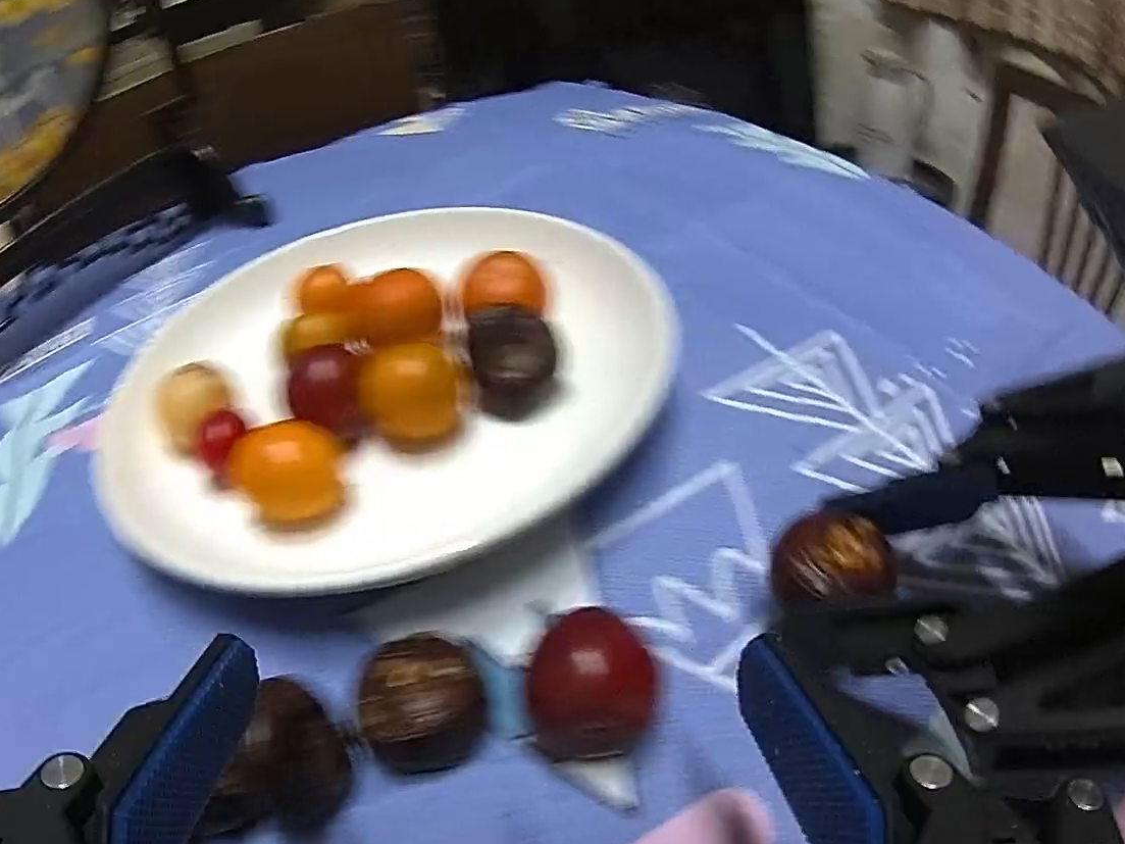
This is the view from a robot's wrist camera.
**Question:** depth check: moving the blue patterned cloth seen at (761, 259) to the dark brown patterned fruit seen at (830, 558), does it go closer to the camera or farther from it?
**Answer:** closer

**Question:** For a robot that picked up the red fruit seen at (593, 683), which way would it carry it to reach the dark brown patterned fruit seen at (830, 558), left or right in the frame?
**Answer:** right

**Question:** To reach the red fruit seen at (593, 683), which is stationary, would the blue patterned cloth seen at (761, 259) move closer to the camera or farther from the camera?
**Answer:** closer

